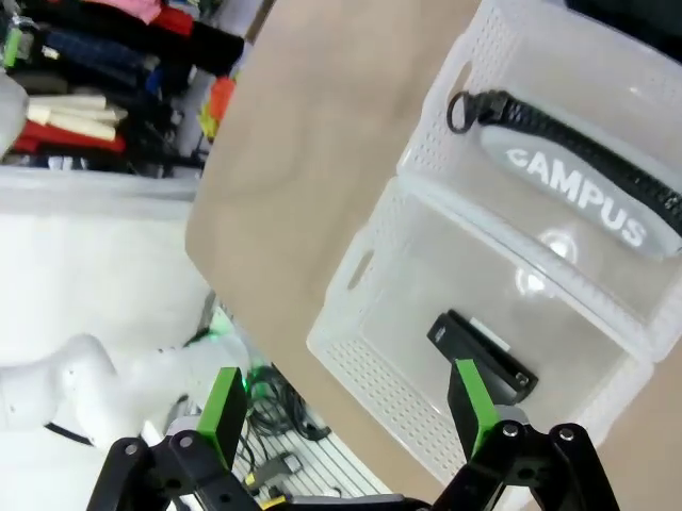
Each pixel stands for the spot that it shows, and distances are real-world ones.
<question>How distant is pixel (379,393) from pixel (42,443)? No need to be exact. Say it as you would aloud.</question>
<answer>two thousand two hundred twenty-four millimetres</answer>
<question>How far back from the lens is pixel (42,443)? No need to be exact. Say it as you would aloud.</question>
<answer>one thousand five hundred five millimetres</answer>
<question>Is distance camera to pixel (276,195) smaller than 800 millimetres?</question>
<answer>yes</answer>
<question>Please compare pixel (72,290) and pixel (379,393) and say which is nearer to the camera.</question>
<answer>pixel (379,393)</answer>
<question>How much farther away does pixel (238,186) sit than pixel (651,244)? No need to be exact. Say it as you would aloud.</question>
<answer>three hundred eighty-three millimetres</answer>
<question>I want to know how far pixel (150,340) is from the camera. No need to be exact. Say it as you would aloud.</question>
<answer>one thousand nine hundred fifteen millimetres</answer>
